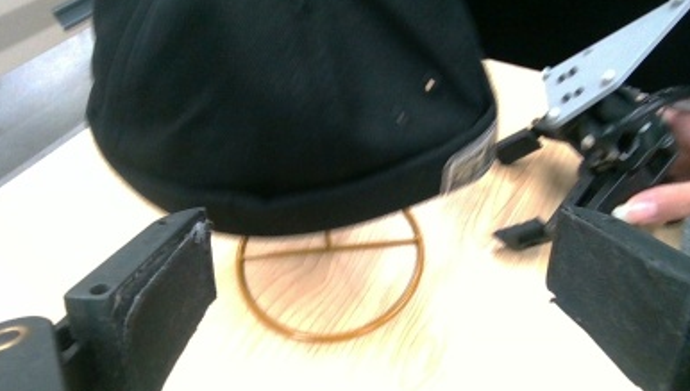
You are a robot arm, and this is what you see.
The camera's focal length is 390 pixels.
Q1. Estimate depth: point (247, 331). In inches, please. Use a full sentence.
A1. Along the camera's viewing axis, point (247, 331) is 11.5 inches out.

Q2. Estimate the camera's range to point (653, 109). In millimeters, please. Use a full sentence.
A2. In camera coordinates, point (653, 109) has a depth of 234 millimeters.

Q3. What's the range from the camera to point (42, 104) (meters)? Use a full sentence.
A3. Point (42, 104) is at a depth of 1.578 meters.

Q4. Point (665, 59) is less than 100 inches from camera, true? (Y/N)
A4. Y

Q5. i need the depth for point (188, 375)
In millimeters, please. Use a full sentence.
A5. The distance between the lens and point (188, 375) is 275 millimeters.

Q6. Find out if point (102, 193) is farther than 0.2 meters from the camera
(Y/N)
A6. Y

